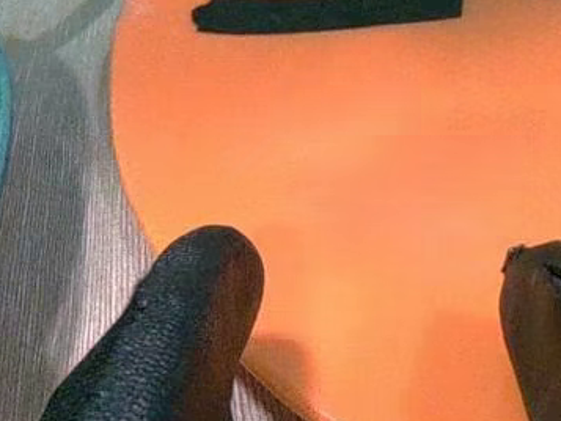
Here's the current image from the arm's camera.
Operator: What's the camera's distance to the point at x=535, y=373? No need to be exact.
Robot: 9cm
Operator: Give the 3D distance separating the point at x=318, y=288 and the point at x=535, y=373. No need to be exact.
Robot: 5cm
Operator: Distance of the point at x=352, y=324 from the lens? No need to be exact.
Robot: 12cm
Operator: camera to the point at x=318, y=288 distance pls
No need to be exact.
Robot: 13cm
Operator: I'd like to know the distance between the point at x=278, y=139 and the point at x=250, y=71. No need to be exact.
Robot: 3cm
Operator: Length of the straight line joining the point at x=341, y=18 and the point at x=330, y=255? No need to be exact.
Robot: 8cm
